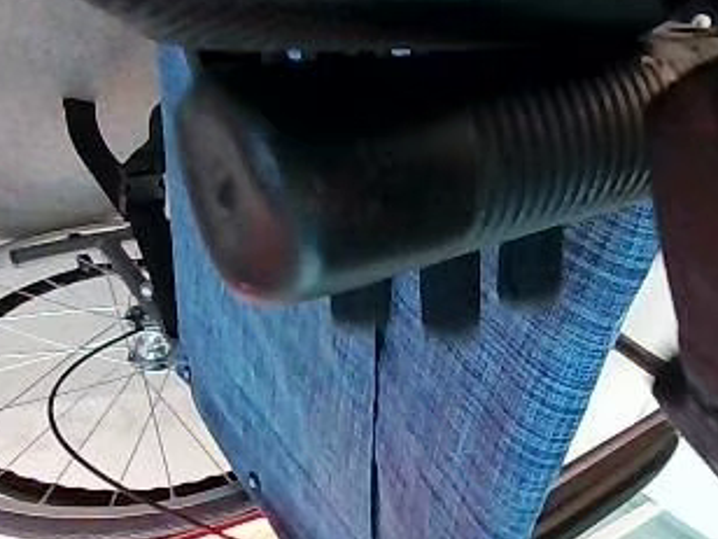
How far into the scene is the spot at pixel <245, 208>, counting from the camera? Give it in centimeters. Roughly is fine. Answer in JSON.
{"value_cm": 8}
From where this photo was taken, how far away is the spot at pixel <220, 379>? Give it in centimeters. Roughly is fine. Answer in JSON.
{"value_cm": 58}
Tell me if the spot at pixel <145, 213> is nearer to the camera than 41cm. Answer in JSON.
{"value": false}
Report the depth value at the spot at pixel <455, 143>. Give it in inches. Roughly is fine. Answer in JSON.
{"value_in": 3}
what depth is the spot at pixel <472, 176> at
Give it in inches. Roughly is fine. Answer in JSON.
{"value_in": 3}
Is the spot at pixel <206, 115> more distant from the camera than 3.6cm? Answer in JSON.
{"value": true}
